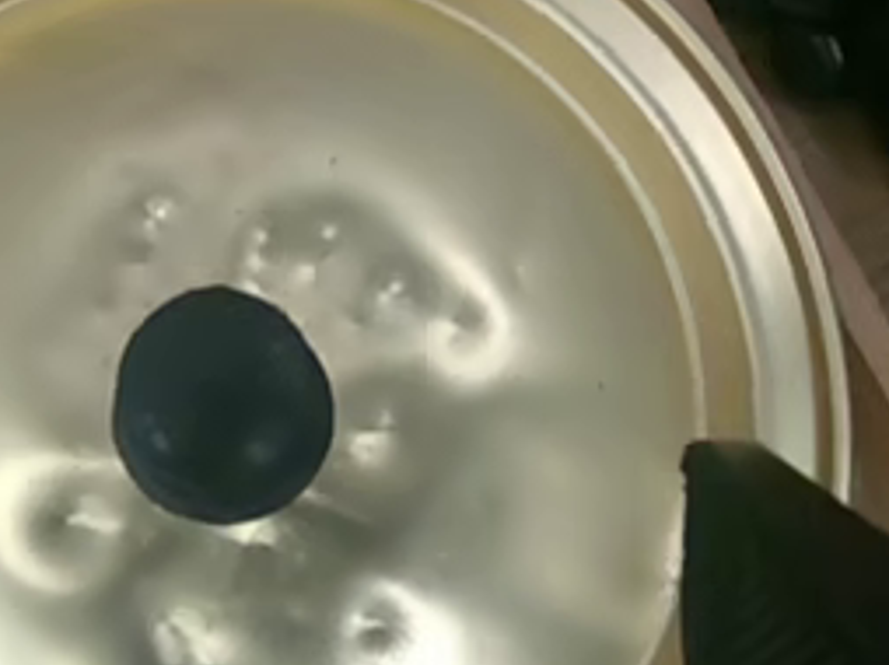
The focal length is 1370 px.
gripper aperture needed for the black knob at pixel (x=225, y=404) in centimetres?
Answer:
2.6
For this photo, is the golden lid at pixel (x=467, y=155) or the black knob at pixel (x=225, y=404) closer to the camera?
Answer:
black knob
